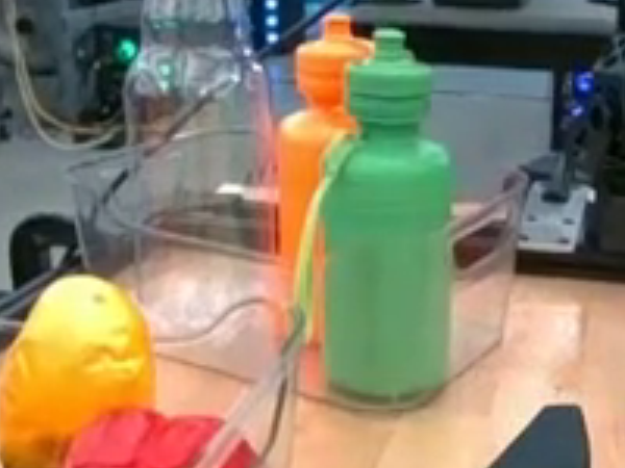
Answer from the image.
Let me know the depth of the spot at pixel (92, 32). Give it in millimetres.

4725 mm

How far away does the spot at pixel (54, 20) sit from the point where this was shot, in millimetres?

4642 mm

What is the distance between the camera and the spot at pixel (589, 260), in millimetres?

745 mm

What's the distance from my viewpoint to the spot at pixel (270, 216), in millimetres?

629 mm

